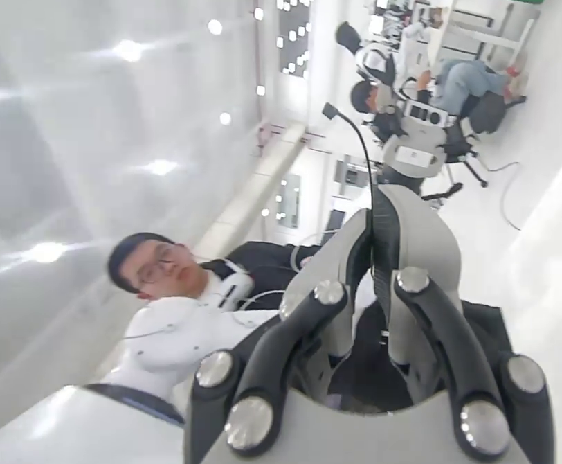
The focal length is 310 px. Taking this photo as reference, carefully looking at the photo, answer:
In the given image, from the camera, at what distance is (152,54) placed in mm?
4887

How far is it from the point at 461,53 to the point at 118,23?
13.941ft

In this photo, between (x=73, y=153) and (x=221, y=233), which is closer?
(x=73, y=153)

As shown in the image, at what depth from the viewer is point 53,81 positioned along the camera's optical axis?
411.7 cm

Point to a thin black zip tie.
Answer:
(363, 143)

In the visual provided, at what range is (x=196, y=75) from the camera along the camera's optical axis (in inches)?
219.45

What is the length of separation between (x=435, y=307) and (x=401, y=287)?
0.035ft

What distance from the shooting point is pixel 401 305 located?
0.273 feet

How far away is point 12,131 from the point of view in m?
3.995

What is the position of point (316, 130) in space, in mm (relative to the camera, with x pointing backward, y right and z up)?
(-7338, 910, 2463)

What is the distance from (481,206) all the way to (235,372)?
258.9cm

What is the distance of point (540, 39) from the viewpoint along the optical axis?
5.124 ft

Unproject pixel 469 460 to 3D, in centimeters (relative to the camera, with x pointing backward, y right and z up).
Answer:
(-5.1, 3.4, -4.1)

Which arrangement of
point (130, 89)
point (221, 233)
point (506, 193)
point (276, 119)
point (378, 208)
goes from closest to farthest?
point (378, 208)
point (506, 193)
point (130, 89)
point (221, 233)
point (276, 119)

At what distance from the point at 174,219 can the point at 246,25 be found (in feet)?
12.946

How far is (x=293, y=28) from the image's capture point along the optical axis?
641.8 cm

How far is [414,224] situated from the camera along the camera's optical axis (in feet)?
0.313

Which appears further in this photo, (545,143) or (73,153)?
(73,153)
